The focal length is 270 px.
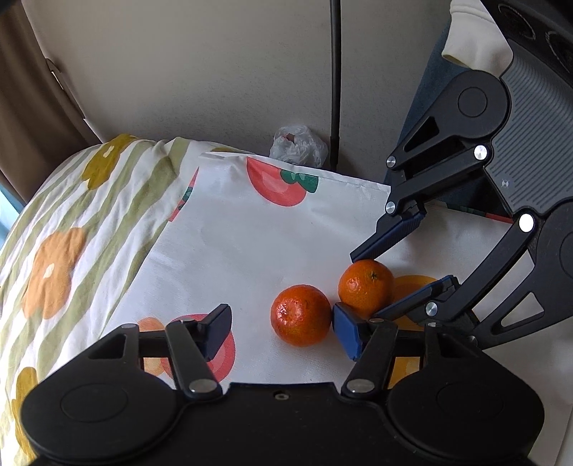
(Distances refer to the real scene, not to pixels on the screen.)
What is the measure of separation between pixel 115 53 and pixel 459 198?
1018mm

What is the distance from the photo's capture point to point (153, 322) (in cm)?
19.3

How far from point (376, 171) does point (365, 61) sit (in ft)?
1.14

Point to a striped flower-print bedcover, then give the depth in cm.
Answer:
[72,233], 54.9 cm

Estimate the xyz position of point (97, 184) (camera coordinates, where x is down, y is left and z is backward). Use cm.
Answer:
(-19.0, 54.4, -63.5)

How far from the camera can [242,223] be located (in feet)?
0.75

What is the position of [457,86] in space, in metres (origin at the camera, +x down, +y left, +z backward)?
(-0.084, -0.092, -0.097)

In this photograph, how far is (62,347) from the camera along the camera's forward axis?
0.38m

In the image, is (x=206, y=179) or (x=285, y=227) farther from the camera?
(x=206, y=179)

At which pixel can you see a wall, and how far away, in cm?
(215, 72), 60.8 cm

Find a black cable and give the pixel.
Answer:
(335, 82)

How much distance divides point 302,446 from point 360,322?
0.08 metres

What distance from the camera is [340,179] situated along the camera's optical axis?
184mm

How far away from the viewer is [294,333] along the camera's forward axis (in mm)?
149

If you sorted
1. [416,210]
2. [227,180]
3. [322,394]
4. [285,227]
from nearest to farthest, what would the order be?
[322,394], [416,210], [285,227], [227,180]

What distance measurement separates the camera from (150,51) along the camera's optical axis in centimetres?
56.6

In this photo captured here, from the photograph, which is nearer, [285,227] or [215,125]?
[285,227]

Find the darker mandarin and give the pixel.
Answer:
[301,314]

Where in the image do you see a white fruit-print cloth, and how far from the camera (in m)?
[251,244], 0.217 m

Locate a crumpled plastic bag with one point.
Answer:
(299, 147)

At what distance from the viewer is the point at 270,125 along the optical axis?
730mm

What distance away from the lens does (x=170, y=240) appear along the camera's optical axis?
0.768 ft
